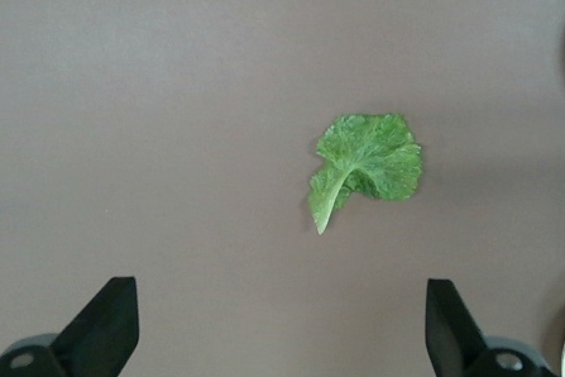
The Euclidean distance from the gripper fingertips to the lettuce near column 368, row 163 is 45 centimeters.
